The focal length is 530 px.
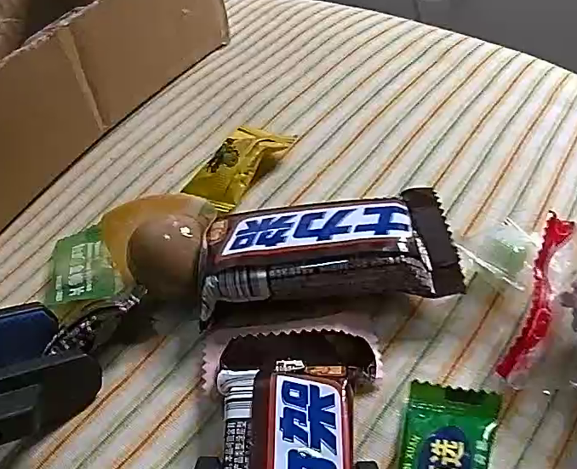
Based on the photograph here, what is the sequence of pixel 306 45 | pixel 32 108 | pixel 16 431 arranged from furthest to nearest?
pixel 306 45 → pixel 32 108 → pixel 16 431

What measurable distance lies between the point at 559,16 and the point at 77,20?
20.14 inches

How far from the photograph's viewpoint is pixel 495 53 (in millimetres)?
248

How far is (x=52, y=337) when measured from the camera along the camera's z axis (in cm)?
15.3

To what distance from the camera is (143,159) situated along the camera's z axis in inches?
8.53

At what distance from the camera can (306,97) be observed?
231 mm

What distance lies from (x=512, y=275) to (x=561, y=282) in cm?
1.6

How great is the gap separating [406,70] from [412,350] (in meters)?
0.150

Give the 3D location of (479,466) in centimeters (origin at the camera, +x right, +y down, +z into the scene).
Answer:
(4.7, 5.4, 11.1)

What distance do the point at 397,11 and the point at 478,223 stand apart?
533 mm

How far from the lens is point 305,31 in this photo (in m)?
0.279

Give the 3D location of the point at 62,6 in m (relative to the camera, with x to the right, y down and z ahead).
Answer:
(-0.163, -0.178, 0.342)

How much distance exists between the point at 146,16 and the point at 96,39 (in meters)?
0.030

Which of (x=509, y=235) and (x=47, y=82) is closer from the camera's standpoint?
(x=509, y=235)

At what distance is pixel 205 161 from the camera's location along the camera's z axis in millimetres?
210

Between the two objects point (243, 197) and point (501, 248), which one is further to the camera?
point (243, 197)

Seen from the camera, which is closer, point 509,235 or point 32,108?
point 509,235

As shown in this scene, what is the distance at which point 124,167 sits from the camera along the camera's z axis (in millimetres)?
215

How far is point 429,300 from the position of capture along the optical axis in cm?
15.2

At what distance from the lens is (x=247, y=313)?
152 millimetres

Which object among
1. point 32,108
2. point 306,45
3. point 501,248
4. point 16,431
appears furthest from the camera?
point 306,45

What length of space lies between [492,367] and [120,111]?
0.630ft

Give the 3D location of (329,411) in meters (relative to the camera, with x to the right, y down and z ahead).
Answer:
(0.009, 0.040, 0.113)
